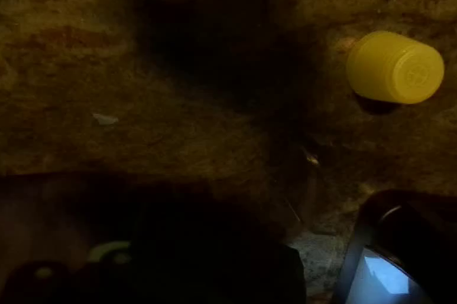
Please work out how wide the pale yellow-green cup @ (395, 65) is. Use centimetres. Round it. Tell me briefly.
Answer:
The span of the pale yellow-green cup @ (395, 65) from edge to edge is 7 centimetres.
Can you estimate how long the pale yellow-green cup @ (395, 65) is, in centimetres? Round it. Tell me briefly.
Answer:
Lengthwise, the pale yellow-green cup @ (395, 65) comes in at around 10 centimetres.
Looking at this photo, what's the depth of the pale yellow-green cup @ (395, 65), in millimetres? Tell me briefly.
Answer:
The z-distance from the camera to the pale yellow-green cup @ (395, 65) is 420 millimetres.
